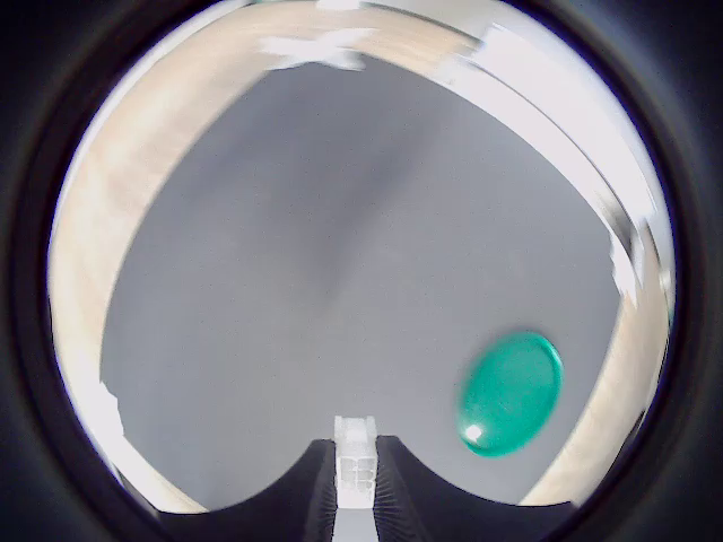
Question: Where along the depth axis is the spot at pixel (435,414), counting from the camera, in cm? Reply in plain English.
Answer: It's 16.4 cm away.

Question: Estimate, in the real 3D scene, the distance from the spot at pixel (435,414) to the spot at pixel (412,269). Give it in cm. Reply in plain English.
Answer: It comes to 8.5 cm.

Question: For my depth test, please say which of the spot at pixel (351,134) and the spot at pixel (562,120) is the farther object. Reply in plain English.
Answer: The spot at pixel (562,120) is farther.

Question: depth of the spot at pixel (210,377)
Give it in cm. Reply in plain English.
Answer: Close to 15.4 cm.

Question: Depth to the spot at pixel (412,269), please. Give it in cm. Reply in plain English.
Answer: It's roughly 17.2 cm from the lens.

